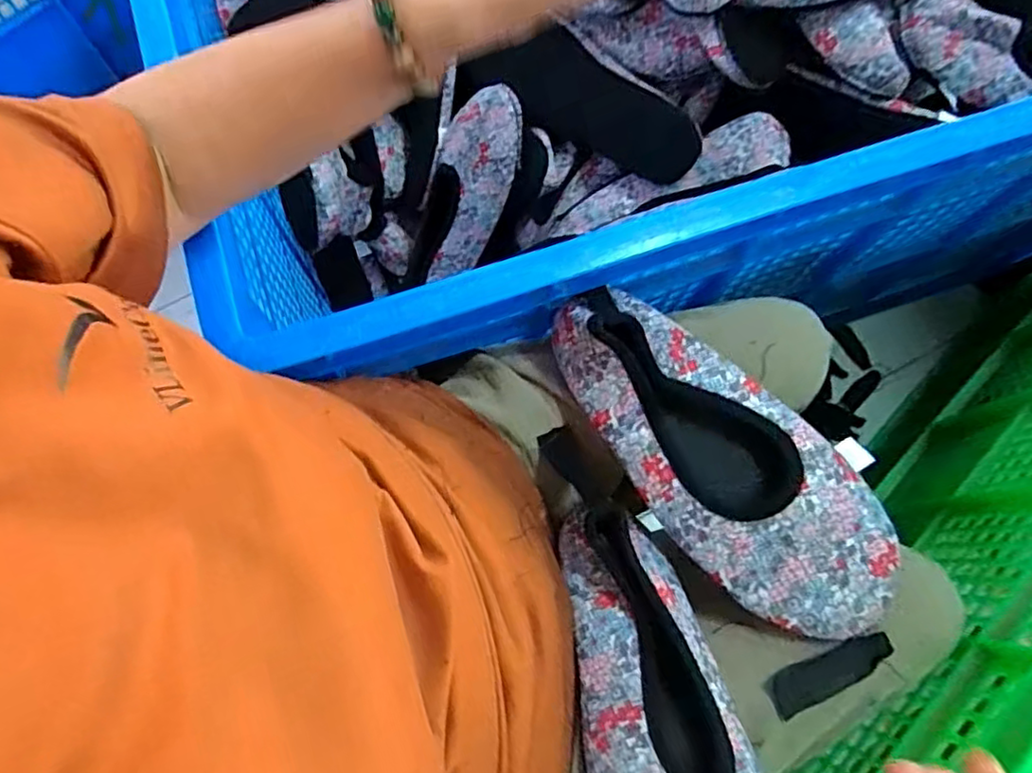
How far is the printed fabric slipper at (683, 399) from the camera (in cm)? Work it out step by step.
Edges: (574, 301), (877, 626)
Real span parallel to the image plane: about 27.8 cm
Apparent span = sqrt((877 - 574)^2 + (626 - 301)^2) = 444 px
Focal length: about 650 px
Distance from the camera = focal length * real span / apparent span = 650 * 27.8 / 444 = 40.7 cm
